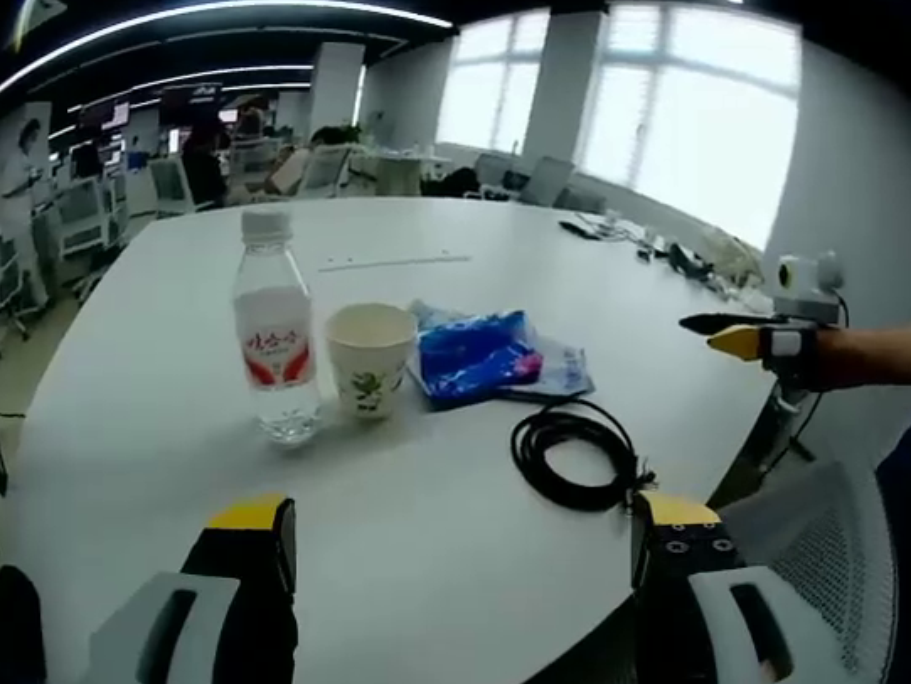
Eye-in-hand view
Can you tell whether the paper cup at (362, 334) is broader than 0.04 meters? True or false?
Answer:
True.
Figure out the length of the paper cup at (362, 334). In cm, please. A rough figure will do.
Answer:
Estimated 10 centimeters.
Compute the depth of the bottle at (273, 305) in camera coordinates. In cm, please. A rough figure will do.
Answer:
Somewhere near 19 centimeters.
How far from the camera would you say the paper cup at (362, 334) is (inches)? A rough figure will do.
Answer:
The depth is 11 inches.
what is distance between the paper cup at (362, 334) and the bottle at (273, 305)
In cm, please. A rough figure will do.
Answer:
approx 10 centimeters
